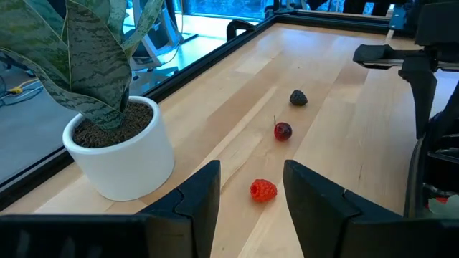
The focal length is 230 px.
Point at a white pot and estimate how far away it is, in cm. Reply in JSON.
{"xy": [122, 153], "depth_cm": 20.6}
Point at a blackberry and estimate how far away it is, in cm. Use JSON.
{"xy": [299, 98], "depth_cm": 35.4}
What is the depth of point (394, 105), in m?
0.349
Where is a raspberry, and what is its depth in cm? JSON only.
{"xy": [263, 189], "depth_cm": 23.0}
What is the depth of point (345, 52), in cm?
50.9
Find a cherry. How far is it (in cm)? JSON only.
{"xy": [283, 130], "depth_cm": 29.6}
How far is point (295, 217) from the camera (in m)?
0.090
